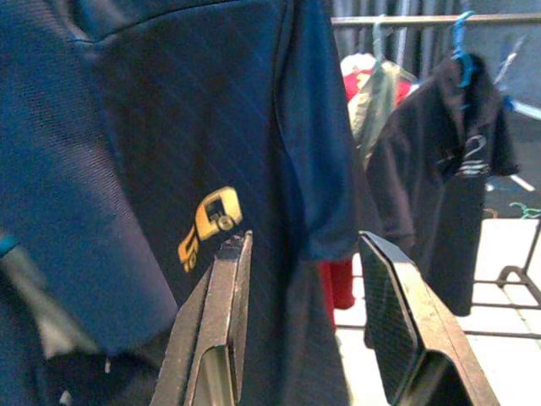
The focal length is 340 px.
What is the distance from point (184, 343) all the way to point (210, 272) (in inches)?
0.76

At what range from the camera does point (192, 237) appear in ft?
0.934

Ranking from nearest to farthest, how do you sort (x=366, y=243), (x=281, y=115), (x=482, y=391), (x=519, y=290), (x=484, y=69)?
(x=482, y=391), (x=366, y=243), (x=281, y=115), (x=484, y=69), (x=519, y=290)

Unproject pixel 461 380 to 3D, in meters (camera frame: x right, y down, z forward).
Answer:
(0.036, 0.034, 0.063)

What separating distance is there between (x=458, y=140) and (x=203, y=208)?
569 mm

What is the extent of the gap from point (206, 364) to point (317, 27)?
273mm

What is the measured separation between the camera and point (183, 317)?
0.076 m

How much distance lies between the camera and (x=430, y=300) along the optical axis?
3.07 inches

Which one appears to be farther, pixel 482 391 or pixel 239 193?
pixel 239 193

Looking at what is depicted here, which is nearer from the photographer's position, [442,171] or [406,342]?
[406,342]

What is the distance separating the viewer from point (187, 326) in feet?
0.241

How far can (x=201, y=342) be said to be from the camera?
69 millimetres

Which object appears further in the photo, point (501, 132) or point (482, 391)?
point (501, 132)

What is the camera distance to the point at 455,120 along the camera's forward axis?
24.99 inches

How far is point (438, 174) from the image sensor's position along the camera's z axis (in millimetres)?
654

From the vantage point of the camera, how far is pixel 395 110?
0.583 meters

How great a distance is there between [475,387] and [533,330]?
1.254m

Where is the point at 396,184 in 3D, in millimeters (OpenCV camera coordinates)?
(219, -21, 593)

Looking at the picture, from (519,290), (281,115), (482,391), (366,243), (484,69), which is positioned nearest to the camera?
(482,391)

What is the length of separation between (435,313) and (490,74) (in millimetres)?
733

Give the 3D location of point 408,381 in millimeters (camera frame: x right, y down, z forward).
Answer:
(30, 40, 73)

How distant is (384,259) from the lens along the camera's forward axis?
3.61 inches
